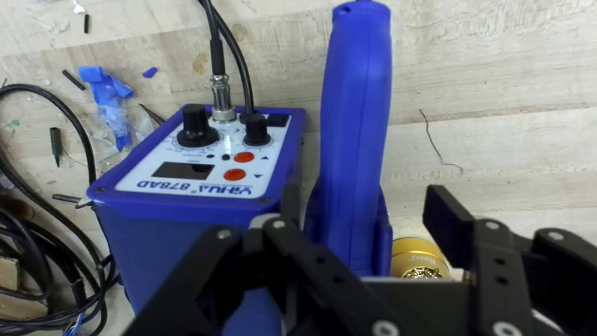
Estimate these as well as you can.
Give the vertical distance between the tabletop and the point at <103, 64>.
0.0cm
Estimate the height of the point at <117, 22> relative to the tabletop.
0.0cm
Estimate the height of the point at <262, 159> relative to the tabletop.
8.8cm
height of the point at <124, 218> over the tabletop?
13.9cm
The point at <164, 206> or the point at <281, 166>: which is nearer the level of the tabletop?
the point at <281, 166>
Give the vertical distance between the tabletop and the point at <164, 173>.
11.0cm
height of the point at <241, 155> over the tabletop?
8.4cm
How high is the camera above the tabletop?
26.3cm
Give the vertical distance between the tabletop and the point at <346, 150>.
11.0cm
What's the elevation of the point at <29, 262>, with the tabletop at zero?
2.5cm
